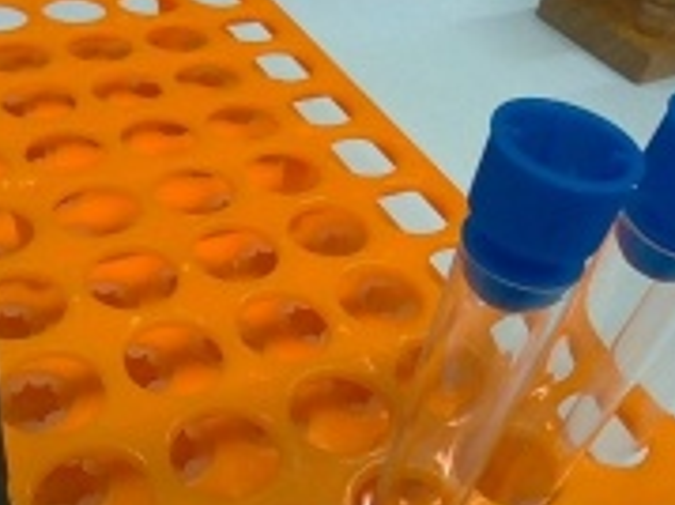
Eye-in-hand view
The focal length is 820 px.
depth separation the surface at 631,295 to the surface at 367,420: 3.9 cm
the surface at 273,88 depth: 22.4 cm
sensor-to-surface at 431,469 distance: 12.0 cm
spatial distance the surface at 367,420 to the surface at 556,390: 3.6 cm
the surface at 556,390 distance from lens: 12.9 cm
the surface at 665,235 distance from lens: 9.9 cm
